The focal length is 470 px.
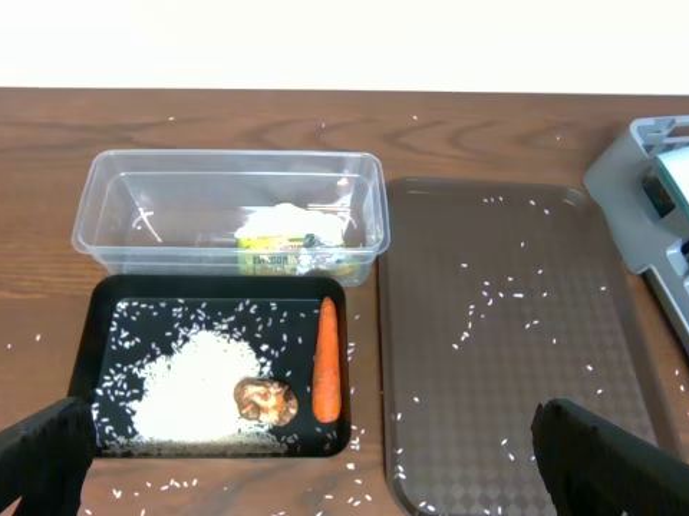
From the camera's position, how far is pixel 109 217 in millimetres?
513

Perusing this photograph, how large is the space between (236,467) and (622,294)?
19.18 inches

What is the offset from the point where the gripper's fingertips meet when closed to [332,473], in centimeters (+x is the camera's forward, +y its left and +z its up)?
(35.7, 0.6, -17.7)

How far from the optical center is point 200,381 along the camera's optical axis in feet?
1.57

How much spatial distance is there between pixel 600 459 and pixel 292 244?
1.565 ft

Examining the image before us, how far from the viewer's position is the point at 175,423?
457 mm

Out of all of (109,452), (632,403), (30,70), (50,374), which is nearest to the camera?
(109,452)

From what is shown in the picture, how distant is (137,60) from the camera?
0.65m

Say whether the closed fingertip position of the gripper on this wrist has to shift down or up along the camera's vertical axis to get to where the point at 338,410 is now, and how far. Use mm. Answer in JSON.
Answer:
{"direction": "down", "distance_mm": 116}

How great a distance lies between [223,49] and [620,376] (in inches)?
25.62

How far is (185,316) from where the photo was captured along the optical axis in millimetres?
514

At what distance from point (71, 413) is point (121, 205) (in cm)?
51.1

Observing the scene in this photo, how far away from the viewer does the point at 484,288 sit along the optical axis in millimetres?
568

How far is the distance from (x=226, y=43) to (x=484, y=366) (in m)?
0.54

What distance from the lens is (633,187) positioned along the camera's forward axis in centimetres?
59.0

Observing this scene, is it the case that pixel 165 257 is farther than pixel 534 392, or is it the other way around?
pixel 534 392

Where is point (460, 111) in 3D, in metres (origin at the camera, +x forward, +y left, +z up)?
(0.721, -0.175, 0.224)

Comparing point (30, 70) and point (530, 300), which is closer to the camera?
point (530, 300)

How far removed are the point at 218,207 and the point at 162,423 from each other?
0.868 ft

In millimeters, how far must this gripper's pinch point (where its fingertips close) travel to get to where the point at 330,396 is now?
376

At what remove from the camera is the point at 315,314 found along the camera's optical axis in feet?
1.74

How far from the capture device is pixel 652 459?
0.07m

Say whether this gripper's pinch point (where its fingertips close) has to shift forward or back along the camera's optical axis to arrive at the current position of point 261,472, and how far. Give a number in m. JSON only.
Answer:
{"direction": "forward", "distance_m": 0.351}

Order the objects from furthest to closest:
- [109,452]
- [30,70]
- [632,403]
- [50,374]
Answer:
[30,70] > [632,403] > [50,374] > [109,452]

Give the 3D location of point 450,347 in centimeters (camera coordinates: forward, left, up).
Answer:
(52.6, -11.6, -10.0)

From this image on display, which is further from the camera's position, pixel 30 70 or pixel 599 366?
pixel 30 70

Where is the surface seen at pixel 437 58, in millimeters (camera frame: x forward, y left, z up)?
(689, -134, 293)
